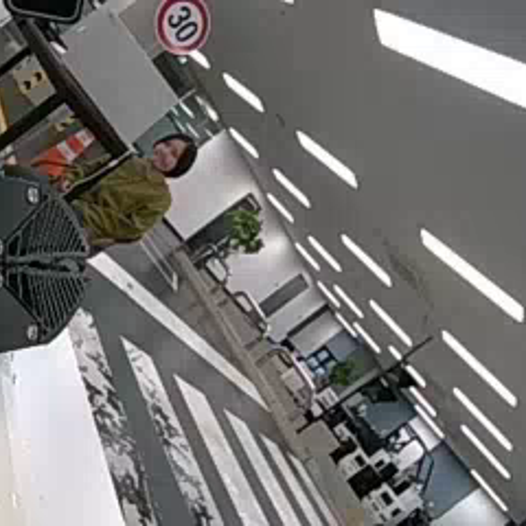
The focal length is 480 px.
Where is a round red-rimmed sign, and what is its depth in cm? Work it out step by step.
Location: (185, 25)
Edges: (156, 28), (209, 28)
Size in pixels = 209 − 156 = 53 px
Actual size ≈ 41.0 cm
Depth = focal length × actual size / size in pixels = 480 × 41.0 / 53 = 371.3 cm
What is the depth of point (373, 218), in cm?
569.9
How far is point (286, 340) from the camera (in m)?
8.416
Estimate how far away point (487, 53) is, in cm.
242.8
